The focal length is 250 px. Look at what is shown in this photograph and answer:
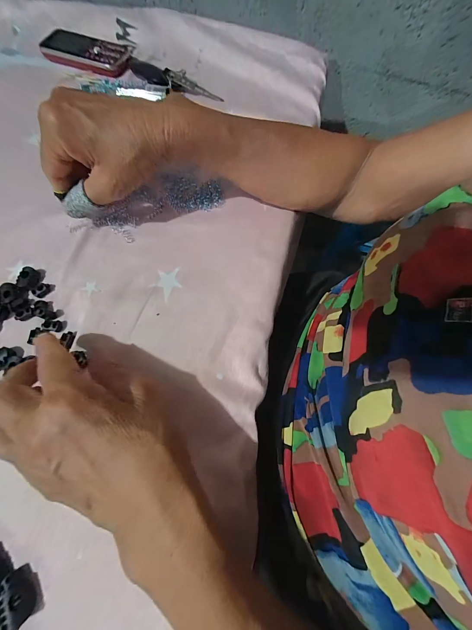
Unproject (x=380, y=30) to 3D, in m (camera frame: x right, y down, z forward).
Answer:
(0.239, -0.469, 0.416)

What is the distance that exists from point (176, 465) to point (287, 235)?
0.233 m

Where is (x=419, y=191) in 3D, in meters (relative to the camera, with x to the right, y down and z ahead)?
(0.166, -0.111, 0.227)

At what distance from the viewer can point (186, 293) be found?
0.800 ft

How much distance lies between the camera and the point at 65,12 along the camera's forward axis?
372mm

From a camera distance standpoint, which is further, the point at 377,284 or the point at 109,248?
the point at 109,248

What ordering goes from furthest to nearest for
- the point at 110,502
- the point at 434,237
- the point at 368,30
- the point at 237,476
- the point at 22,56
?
the point at 368,30 → the point at 22,56 → the point at 237,476 → the point at 434,237 → the point at 110,502

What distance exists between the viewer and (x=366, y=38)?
1.412 feet

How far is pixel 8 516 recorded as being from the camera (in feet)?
0.607

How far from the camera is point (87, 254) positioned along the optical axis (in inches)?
10.21

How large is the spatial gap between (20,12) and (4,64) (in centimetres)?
10.3

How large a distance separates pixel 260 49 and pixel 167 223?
326 millimetres

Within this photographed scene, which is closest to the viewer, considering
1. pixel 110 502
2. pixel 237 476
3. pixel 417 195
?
pixel 110 502

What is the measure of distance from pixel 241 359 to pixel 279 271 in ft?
0.320

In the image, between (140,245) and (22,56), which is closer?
(140,245)

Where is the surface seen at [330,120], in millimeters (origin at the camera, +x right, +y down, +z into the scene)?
(204, -422, 547)

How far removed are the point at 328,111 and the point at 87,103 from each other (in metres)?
0.539

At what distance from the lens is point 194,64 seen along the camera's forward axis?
0.372 metres

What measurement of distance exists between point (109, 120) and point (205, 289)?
0.150 meters

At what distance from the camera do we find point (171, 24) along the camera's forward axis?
1.187 ft

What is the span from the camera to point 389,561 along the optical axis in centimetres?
14.5

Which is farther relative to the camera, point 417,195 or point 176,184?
point 176,184

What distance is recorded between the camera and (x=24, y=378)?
0.171 meters
